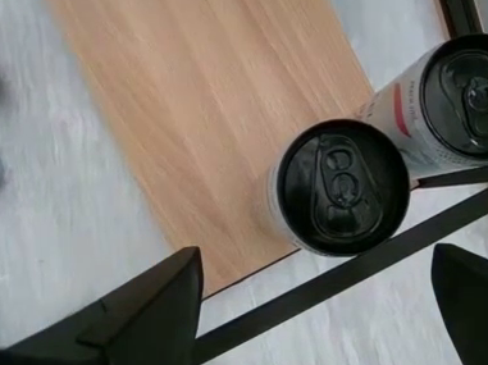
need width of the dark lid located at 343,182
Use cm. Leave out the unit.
5.2
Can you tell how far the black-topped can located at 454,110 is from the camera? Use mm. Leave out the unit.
173
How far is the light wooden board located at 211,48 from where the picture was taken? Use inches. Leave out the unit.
12.4
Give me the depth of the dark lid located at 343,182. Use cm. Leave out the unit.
16.4
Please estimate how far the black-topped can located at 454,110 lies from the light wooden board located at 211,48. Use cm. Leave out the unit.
20.4
